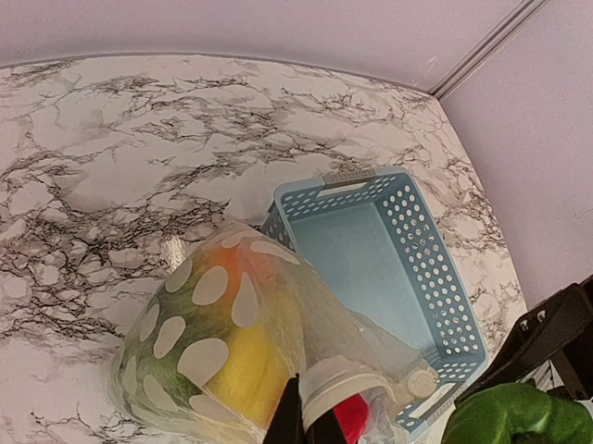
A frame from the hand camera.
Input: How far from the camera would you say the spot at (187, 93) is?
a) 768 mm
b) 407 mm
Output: b)
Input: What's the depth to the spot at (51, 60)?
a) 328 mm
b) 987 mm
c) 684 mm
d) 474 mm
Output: a)
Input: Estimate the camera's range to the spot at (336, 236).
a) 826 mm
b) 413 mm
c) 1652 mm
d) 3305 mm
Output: b)
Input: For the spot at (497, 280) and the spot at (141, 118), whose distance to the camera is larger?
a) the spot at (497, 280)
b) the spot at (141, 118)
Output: a)
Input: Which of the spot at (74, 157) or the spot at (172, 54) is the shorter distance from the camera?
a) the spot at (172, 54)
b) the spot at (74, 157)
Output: b)
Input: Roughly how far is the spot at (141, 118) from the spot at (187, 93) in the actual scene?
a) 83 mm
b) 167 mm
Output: a)
